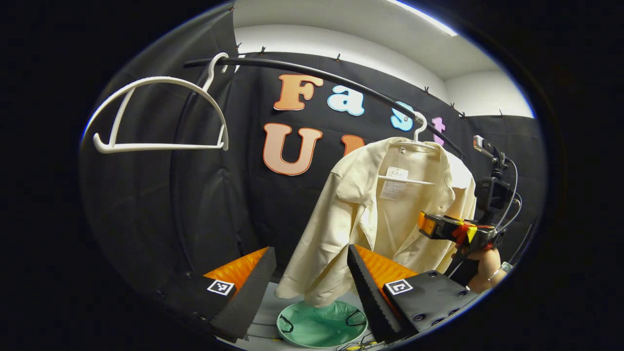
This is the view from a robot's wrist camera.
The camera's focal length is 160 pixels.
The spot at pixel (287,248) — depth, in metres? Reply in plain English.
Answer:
It's 0.932 meters away.
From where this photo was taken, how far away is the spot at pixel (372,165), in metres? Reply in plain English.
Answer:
0.316 meters or so.
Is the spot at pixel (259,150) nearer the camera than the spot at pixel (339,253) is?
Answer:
No
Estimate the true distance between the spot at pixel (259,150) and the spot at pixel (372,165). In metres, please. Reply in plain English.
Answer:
Roughly 0.709 meters in a straight line.
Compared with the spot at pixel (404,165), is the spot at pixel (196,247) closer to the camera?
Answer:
No
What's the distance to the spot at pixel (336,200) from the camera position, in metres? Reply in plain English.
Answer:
The camera is 0.331 meters from the spot at pixel (336,200).
